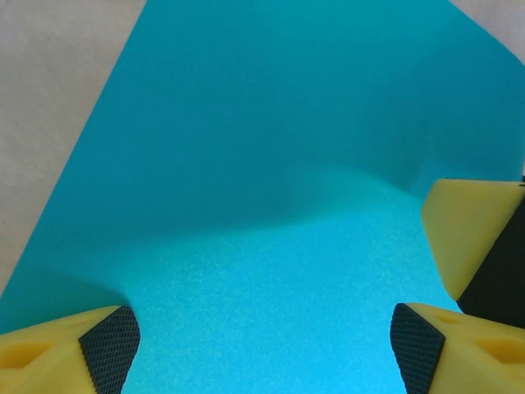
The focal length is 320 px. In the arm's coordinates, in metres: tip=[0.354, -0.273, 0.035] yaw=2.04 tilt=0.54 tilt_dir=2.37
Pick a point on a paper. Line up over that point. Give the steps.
Paper: pixel (262, 164)
Where the gripper would land: (237, 294)
Offset right in the image: about 0.009 m
Offset up in the image: about 0.042 m
Image right, in the arm's axes = (cos(yaw), sin(yaw)) = (cos(2.04), sin(2.04)) = (-0.452, 0.892)
Image up, in the arm's axes = (-sin(yaw), cos(yaw)) = (-0.892, -0.452)
Move = offset right * image right + offset up * image up = 0.009 * (-0.452, 0.892) + 0.042 * (-0.892, -0.452) = (-0.042, -0.011) m
New position = tip + move = (0.354, -0.273) + (-0.042, -0.011) = (0.312, -0.284) m
Length of the move = sqrt((-0.042)^2 + (-0.011)^2) = 0.043 m
Lined up to begin with (within 0.02 m)? 0.043 >= 0.02, so no
